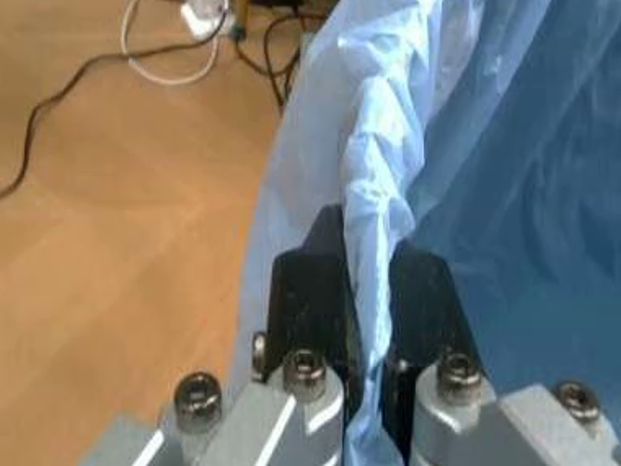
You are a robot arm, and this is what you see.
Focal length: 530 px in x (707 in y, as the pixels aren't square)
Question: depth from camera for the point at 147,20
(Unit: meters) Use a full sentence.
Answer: Along the camera's viewing axis, the point at 147,20 is 1.088 m out.

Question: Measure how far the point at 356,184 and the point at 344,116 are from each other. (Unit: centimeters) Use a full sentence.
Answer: From the point at 356,184 to the point at 344,116 it is 2.2 cm.

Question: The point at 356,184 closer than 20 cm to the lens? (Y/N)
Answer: Y

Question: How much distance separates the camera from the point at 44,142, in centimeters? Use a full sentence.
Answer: Seen from the camera, the point at 44,142 lies at a depth of 85.8 cm.

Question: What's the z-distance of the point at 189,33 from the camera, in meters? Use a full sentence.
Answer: The point at 189,33 is at a depth of 1.078 m.

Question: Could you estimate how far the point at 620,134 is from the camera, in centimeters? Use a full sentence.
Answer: From the lens, the point at 620,134 is about 17.9 cm away.

